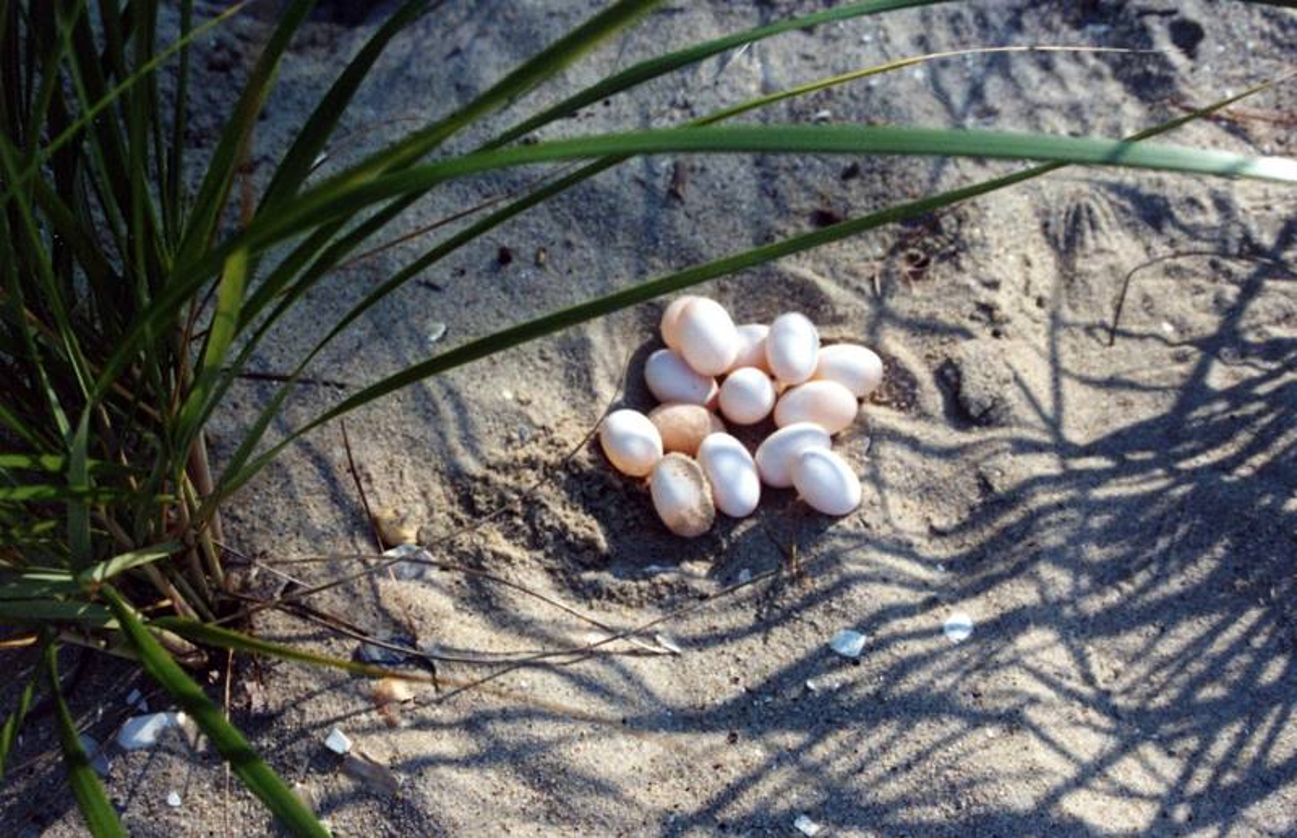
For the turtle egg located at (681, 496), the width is twenty-two millimetres.
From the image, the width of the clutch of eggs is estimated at one hundred eleven millimetres.
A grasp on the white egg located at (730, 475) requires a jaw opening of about nineteen millimetres.
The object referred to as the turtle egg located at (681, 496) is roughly thirty-two millimetres long.
